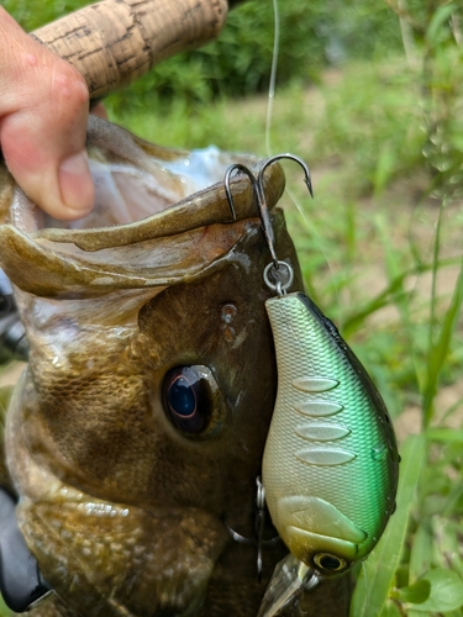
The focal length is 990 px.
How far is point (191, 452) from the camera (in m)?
0.24
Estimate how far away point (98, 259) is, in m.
0.22
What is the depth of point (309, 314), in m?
0.23
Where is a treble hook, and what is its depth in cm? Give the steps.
Location: (262, 196)
Opposite edges: (266, 161), (275, 269)
Span in the image = sqrt((275 - 266)^2 + (269 - 161)^2) = 108 px
Actual span: about 2.5 cm
Depth = focal length * actual span / span in the image = 990 * 2.5 / 108 = 22.9 cm
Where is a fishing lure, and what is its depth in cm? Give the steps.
Location: (321, 432)
Opposite edges: (273, 158), (347, 569)
Span in the image = sqrt((347 - 273)^2 + (569 - 158)^2) = 418 px
Actual span: about 9.5 cm
Depth = focal length * actual span / span in the image = 990 * 9.5 / 418 = 22.5 cm
